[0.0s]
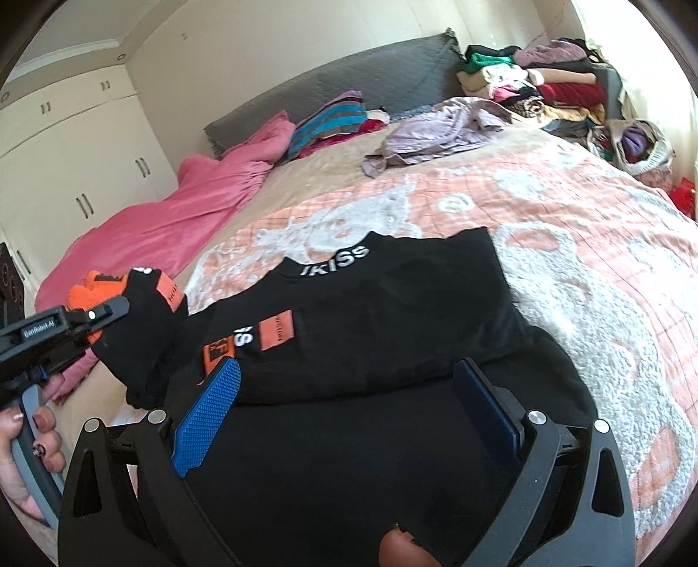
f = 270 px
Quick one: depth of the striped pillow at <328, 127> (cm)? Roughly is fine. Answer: 144 centimetres
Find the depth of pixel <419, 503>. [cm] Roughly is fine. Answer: 11 centimetres
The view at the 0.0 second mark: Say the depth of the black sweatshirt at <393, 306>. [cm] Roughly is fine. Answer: 25 centimetres
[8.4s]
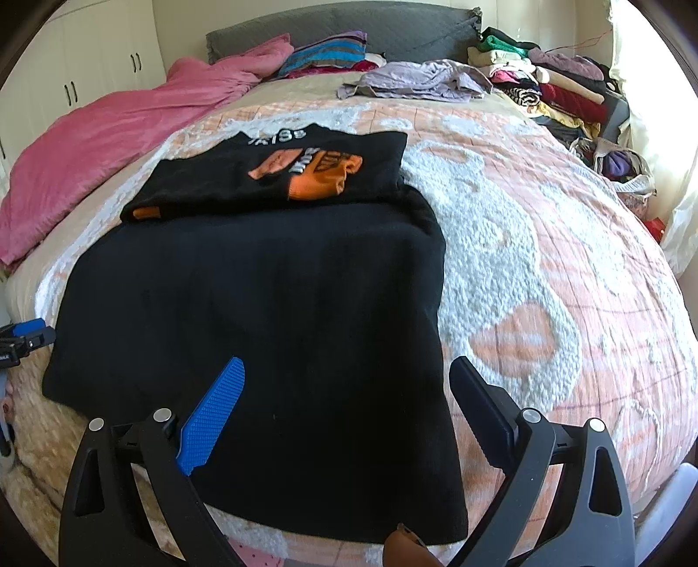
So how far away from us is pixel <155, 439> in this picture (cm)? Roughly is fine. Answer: 5 centimetres
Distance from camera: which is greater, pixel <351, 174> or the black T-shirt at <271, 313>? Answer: pixel <351, 174>
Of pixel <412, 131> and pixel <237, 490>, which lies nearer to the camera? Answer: pixel <237, 490>
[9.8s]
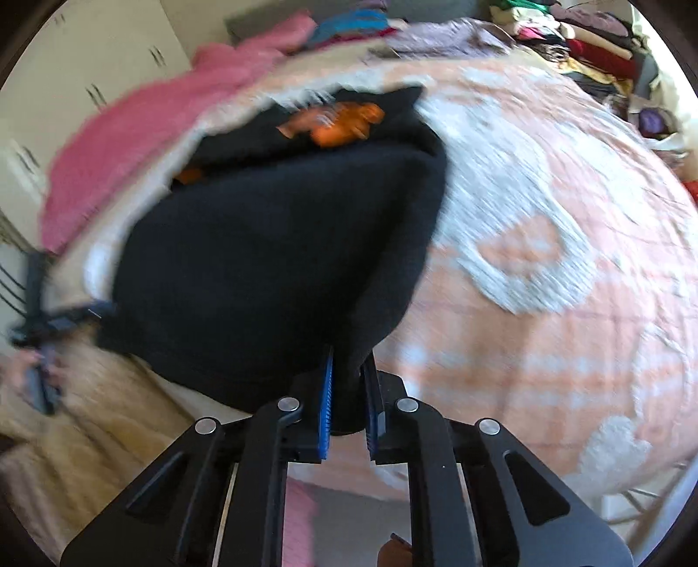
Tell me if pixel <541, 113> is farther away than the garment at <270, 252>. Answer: yes
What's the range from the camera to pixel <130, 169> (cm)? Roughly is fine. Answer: 57 centimetres
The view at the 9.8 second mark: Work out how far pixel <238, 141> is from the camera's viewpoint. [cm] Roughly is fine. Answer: 33 centimetres
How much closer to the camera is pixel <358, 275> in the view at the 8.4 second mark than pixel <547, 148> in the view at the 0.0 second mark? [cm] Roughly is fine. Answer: 28 centimetres
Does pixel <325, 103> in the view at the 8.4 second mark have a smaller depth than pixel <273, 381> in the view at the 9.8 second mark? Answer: no
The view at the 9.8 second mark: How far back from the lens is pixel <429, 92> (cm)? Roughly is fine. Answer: 34 centimetres
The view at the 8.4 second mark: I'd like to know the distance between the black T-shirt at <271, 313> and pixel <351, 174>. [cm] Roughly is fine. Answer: 17 centimetres
